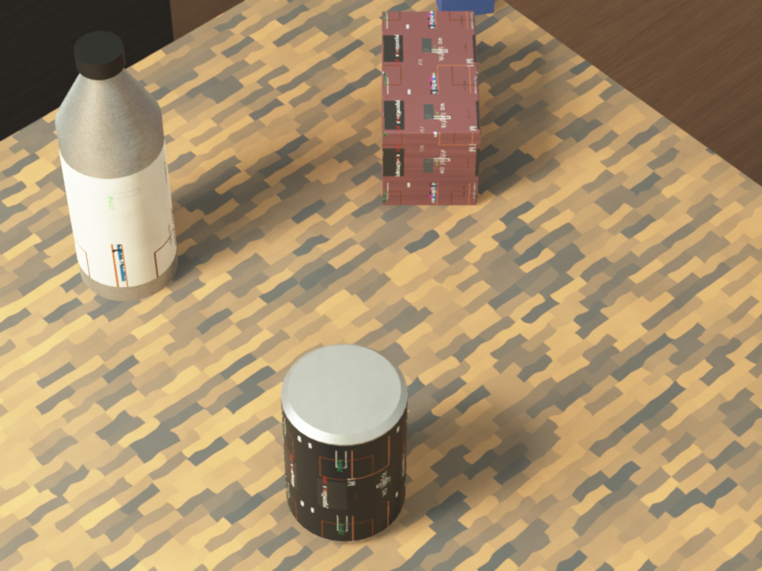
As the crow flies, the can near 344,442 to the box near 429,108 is 0.3 m.
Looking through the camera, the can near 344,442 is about 1.1 m away.
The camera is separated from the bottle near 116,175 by 1.3 m.
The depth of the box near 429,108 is 1.4 m.
